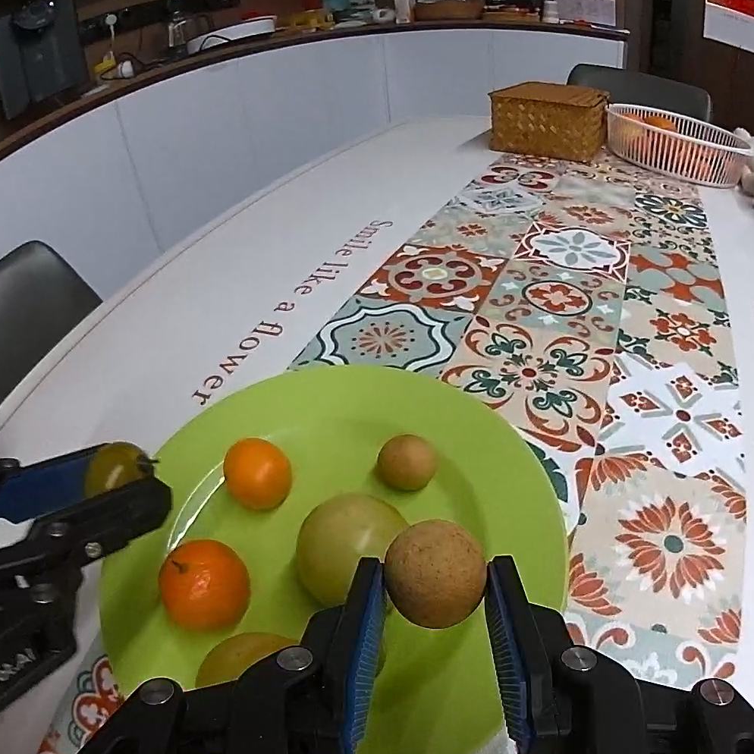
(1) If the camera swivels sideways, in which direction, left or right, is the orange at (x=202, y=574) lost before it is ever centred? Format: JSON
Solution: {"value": "right"}
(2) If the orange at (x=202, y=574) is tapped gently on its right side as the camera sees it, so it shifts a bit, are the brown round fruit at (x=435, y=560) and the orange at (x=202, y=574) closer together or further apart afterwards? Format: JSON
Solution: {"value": "further apart"}
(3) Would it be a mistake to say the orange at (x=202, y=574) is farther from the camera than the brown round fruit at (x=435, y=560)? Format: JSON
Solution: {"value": "no"}
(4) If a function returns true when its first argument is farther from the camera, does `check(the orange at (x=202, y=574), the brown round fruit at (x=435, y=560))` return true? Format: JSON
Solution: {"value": "yes"}
